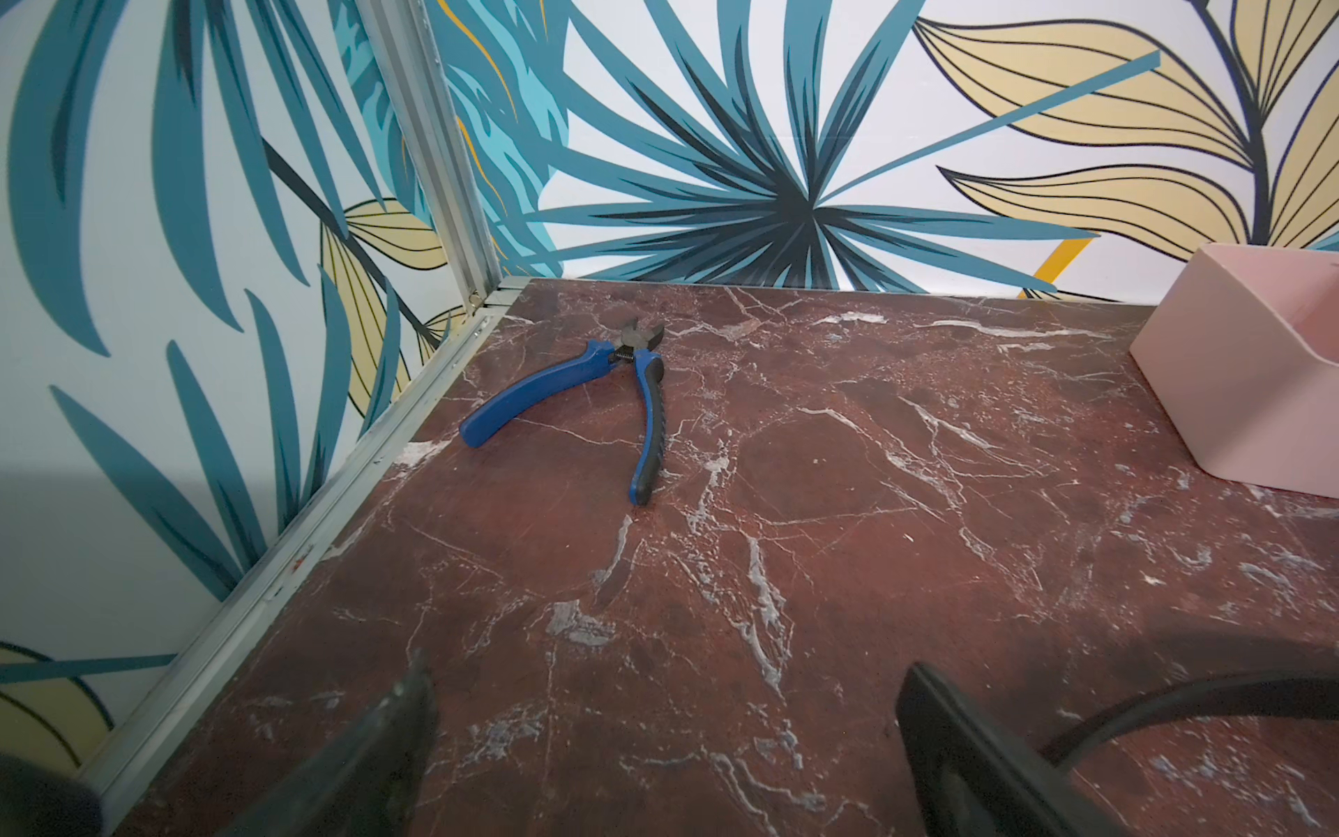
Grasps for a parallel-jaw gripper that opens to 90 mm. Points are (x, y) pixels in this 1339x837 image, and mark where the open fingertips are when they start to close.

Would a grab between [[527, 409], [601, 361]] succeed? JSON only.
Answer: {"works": false, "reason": "too_narrow"}

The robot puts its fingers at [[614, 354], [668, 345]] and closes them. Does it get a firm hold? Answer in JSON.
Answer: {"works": false, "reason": "finger_hits_object"}

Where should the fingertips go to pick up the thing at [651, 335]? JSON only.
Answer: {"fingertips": [[622, 390], [680, 379]]}

